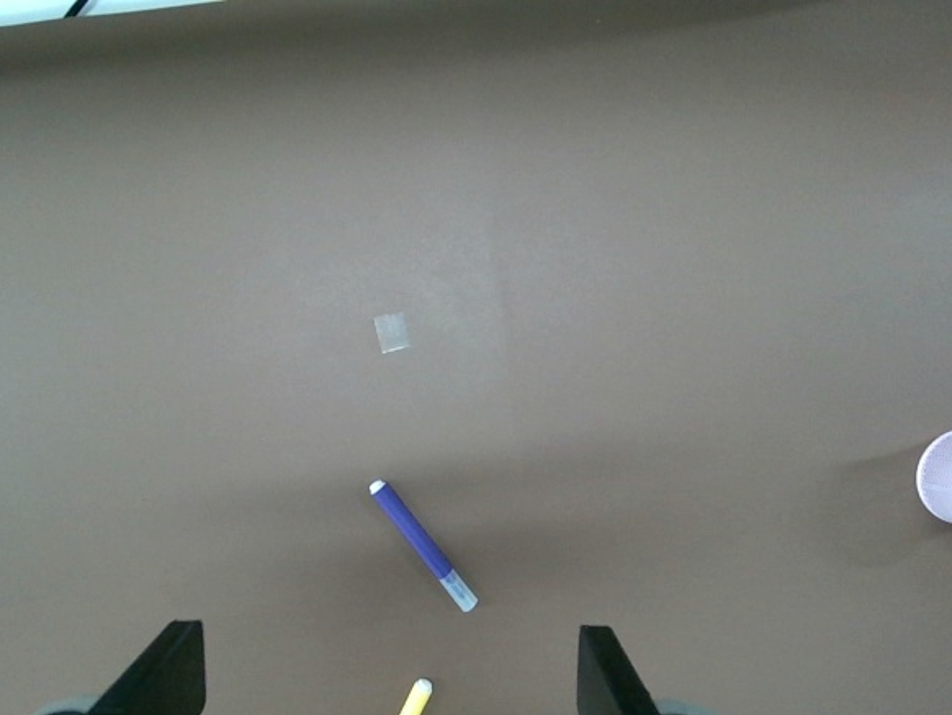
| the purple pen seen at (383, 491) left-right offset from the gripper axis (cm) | left by 3.2 |
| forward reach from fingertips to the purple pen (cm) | 35.7 |
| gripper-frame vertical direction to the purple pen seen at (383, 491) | down |
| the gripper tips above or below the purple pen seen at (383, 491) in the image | below |
